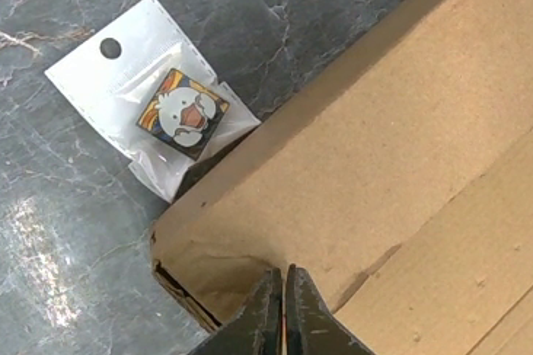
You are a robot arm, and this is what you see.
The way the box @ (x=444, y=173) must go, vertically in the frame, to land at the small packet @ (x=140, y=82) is up.
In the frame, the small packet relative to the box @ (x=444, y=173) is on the left.
